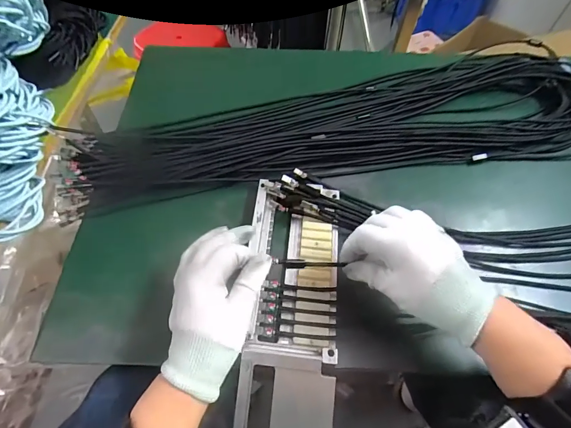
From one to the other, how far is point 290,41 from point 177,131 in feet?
2.508

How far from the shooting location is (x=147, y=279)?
387mm

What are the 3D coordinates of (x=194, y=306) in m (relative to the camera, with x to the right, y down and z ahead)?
(-0.074, 0.075, 0.282)

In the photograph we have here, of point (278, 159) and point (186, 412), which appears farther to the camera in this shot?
point (278, 159)

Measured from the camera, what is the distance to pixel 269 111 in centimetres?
50.8

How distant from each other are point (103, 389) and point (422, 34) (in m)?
1.953

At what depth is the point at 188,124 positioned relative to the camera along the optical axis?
19.41 inches

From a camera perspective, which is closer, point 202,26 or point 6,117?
point 6,117

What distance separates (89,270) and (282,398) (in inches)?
9.69

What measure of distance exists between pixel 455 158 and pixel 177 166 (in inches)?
14.69

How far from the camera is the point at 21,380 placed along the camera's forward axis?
60.3cm

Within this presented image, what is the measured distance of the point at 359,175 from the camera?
466mm

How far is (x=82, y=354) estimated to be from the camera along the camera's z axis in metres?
0.330

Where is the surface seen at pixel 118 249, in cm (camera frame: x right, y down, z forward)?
(-19.2, 4.1, 39.6)

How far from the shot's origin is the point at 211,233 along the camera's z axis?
0.355 meters

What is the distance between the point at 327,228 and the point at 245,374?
0.584 feet

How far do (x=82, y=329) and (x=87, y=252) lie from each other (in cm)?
8.7

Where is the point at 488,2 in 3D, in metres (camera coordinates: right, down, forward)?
(1.068, -1.118, 1.876)

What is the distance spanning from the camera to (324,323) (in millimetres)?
347

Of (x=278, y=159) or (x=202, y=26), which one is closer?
(x=278, y=159)

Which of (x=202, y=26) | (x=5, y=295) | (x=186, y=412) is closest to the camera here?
(x=186, y=412)

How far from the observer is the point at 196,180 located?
0.437m

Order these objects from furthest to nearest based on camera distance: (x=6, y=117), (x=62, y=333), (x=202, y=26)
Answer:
1. (x=202, y=26)
2. (x=6, y=117)
3. (x=62, y=333)
